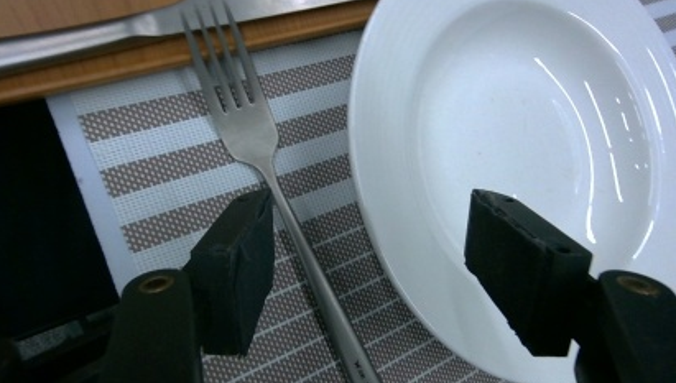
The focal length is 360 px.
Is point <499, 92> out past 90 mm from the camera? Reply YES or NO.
YES
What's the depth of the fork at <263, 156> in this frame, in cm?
Depth: 15.4 cm.
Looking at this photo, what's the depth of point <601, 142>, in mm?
Maybe 205 mm.
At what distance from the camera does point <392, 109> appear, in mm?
Close to 144 mm.
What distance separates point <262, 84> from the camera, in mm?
It's roughly 160 mm from the lens.
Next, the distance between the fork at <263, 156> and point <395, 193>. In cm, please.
Roughly 5.8 cm.
